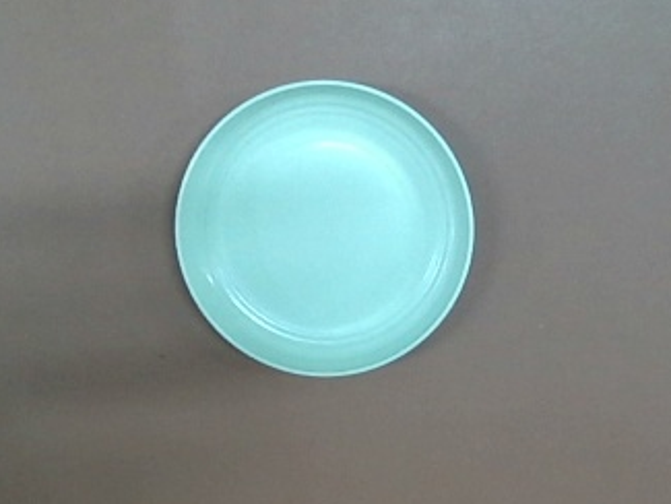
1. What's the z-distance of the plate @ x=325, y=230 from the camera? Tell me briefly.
Estimated at 55.1 cm.
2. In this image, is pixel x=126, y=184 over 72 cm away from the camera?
No.
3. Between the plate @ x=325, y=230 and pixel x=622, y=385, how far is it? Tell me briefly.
Straight line: 25.0 cm.
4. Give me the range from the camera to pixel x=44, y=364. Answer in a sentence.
I'd say 57.8 cm.
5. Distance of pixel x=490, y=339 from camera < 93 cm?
Yes.
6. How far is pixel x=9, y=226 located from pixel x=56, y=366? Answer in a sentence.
I'd say 10.4 cm.
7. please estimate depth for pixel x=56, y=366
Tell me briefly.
Roughly 57.8 cm from the viewpoint.
